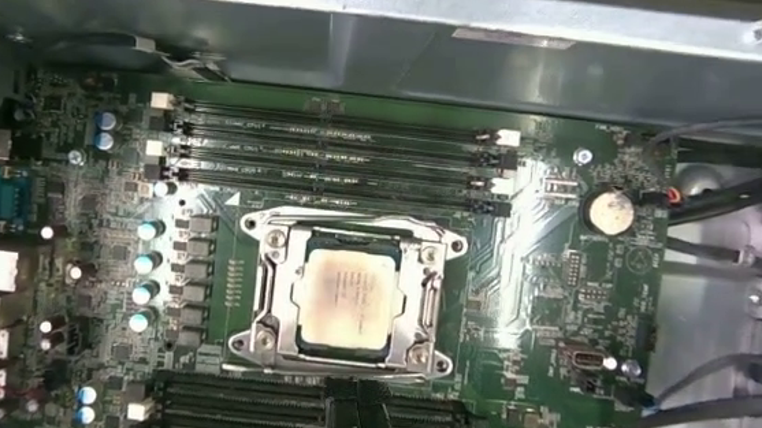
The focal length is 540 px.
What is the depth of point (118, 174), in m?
0.250
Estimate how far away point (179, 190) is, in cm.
25.0
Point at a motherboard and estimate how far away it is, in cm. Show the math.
Position in the image: (252, 242)
Opposite edges: (35, 291), (652, 315)
Apparent span = sqrt((652 - 35)^2 + (315 - 291)^2) = 617 px
Real span: about 29.1 cm
Distance from the camera = focal length * real span / apparent span = 540 * 29.1 / 617 = 25.5 cm
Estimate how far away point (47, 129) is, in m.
0.250
